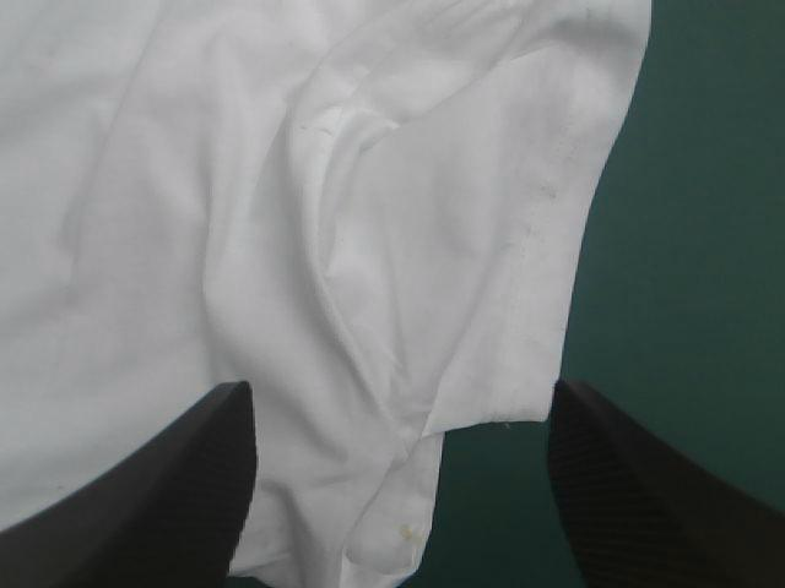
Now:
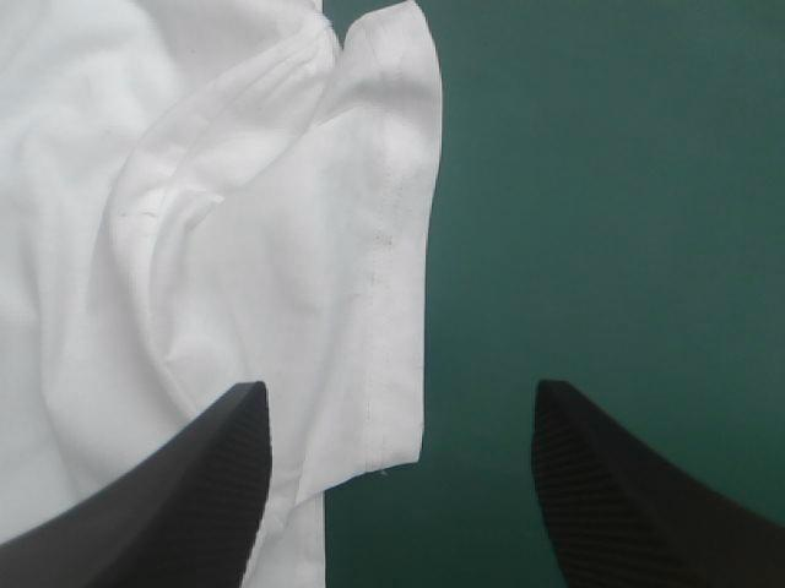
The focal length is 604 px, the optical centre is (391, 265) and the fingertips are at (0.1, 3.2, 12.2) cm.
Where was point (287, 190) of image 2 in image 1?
[464, 125]
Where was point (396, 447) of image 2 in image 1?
[526, 403]
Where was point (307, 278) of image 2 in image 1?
[468, 219]
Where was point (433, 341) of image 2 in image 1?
[579, 304]
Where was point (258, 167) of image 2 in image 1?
[437, 98]
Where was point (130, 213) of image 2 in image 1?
[309, 128]
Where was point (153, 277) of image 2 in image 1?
[324, 193]
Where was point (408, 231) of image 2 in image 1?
[575, 187]
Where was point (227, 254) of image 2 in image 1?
[394, 182]
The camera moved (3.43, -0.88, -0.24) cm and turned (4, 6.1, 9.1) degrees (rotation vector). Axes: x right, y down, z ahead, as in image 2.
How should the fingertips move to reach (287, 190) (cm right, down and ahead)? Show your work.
In image 1: (464, 125)
Lens distortion: small
Corrected for the turn = (464, 125) rotated by (-4, -6.1, -9.1) degrees = (380, 165)
Shift in x = 380 - 287 = 93 px
Pixels from centre = 380 - 391 = -11 px
Depth = (focal length · move right - pixels from centre · move ahead) / shift = (604 · 3.43 - (-11) · (-0.24)) / 93 = (2071.72 - 2.64) / 93 = 2069.08 / 93 = 22.2 cm
Right of the camera = (x - centre x) · depth / focal length = (287 - 391) · 22.2 / 604 = -3.8 cm
Down from the camera = (y - centre y) · depth / focal length = (190 - 265) · 22.2 / 604 = -2.8 cm
From the fingertips = (right, down, depth) - fingertips = (-3.8, -2.8, 22.2) - (0.1, 3.2, 12.2) = (-3.9, -6.0, 10.0) cm
Between the fingers? no
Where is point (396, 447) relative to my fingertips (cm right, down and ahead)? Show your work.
In image 1: (526, 403)
Lens distortion: small
Corrected for the turn = (526, 403) rotated by (-4, -6.1, -9.1) degrees = (485, 427)
Shift in x = 485 - 396 = 89 px
Pixels from centre = 485 - 391 = 94 px
Depth = (focal length · move right - pixels from centre · move ahead) / shift = (604 · 3.43 - 94 · (-0.24)) / 89 = (2071.72 - (-22.56)) / 89 = 2094.28 / 89 = 23.5 cm
Right of the camera = (x - centre x) · depth / focal length = (396 - 391) · 23.5 / 604 = 0.2 cm
Down from the camera = (y - centre y) · depth / focal length = (447 - 265) · 23.5 / 604 = 7.1 cm
From the fingertips = (right, down, depth) - fingertips = (0.2, 7.1, 23.5) - (0.1, 3.2, 12.2) = (0.1, 3.9, 11.3) cm
Between the fingers? no
